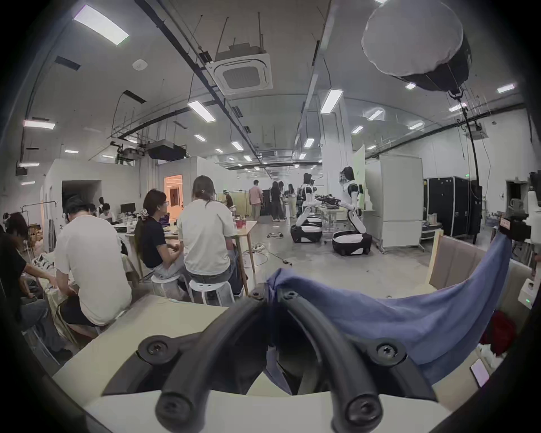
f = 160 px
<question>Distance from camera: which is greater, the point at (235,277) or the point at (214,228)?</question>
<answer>The point at (235,277)</answer>
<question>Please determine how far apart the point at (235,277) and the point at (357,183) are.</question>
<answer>2.32 m</answer>
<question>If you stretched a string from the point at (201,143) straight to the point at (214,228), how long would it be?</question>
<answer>7.36 m</answer>
